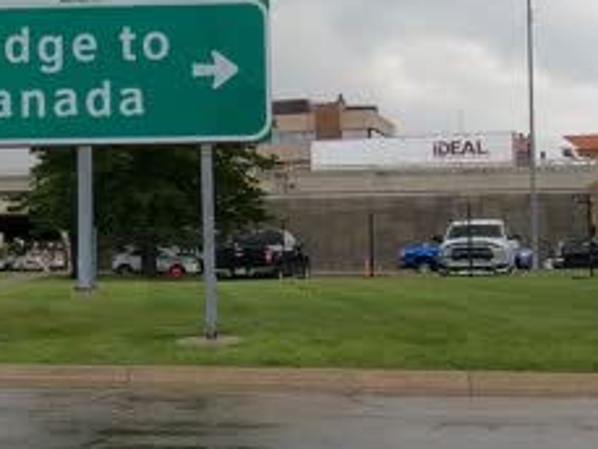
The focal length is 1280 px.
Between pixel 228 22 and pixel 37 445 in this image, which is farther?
pixel 228 22

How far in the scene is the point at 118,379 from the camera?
542 inches

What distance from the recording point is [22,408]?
11.4 m

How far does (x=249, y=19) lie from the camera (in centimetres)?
1583

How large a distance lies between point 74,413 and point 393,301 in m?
10.8

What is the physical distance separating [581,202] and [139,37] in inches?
2044

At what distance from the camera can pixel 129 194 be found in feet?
123

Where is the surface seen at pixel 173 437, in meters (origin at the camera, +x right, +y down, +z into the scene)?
(-0.97, 1.64, 9.92)

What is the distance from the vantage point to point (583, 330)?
55.8 ft

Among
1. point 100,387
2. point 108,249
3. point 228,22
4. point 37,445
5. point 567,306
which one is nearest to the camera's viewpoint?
point 37,445

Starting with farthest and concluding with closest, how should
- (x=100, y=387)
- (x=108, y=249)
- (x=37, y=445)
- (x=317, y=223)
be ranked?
(x=317, y=223)
(x=108, y=249)
(x=100, y=387)
(x=37, y=445)

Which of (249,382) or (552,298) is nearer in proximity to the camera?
(249,382)

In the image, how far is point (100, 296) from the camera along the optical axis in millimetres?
20897

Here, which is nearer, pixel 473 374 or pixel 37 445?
pixel 37 445

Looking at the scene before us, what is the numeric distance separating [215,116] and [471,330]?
434cm

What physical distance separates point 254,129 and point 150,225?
22730mm

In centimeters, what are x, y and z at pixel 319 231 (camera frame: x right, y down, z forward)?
(102, 33, 6722)

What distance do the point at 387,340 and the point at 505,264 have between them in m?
24.6

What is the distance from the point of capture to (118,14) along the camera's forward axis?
15.8m

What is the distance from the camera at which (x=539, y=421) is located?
11.3 metres

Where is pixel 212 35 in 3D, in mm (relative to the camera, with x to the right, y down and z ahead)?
(-1064, -2350, 15879)

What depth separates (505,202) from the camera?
2684 inches

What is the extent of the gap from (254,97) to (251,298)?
20.9 ft
